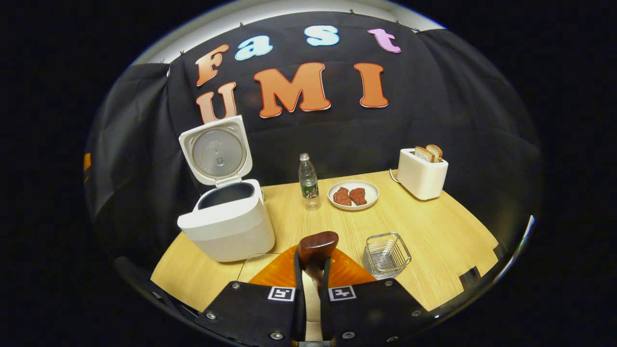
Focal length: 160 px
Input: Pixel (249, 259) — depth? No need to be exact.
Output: 35 cm
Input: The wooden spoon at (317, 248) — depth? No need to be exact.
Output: 10 cm
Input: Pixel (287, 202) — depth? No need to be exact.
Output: 65 cm
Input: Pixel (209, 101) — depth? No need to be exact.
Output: 67 cm
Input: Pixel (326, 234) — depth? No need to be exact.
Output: 11 cm
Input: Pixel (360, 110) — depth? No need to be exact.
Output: 71 cm
